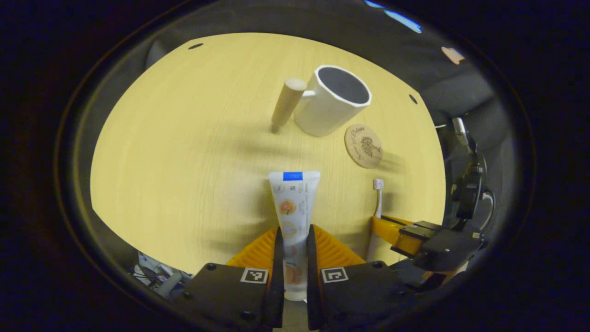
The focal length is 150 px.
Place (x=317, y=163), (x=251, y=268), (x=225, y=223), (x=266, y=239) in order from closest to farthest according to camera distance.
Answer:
(x=251, y=268) < (x=266, y=239) < (x=225, y=223) < (x=317, y=163)

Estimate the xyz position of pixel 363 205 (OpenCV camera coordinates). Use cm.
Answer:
(12.7, 8.0, 24.3)

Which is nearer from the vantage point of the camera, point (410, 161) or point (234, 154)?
point (234, 154)

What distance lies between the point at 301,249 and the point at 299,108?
215mm

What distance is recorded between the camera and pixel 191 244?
155 millimetres

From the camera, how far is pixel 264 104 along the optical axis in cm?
24.1

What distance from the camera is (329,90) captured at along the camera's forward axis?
144 millimetres

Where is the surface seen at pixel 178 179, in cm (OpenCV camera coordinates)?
(-18.2, 2.1, 17.5)

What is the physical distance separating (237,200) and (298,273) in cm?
13.8

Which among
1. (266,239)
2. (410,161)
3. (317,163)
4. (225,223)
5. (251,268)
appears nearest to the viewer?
(251,268)

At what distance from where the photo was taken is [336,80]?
0.188 meters

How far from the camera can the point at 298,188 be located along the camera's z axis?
115 mm

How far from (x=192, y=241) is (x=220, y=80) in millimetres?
354

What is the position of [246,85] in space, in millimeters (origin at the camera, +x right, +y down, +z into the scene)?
(-98, -191, 243)

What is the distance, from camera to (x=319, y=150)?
0.245m

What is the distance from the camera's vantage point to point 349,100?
0.665 feet

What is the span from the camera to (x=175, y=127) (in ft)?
0.622

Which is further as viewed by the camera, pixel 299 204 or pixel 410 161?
pixel 410 161

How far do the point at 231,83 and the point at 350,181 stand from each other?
1.057 ft

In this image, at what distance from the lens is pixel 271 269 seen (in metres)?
0.071

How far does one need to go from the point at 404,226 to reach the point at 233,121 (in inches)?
13.47

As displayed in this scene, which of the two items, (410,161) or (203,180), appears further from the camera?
(410,161)

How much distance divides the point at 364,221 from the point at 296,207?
19.3 cm
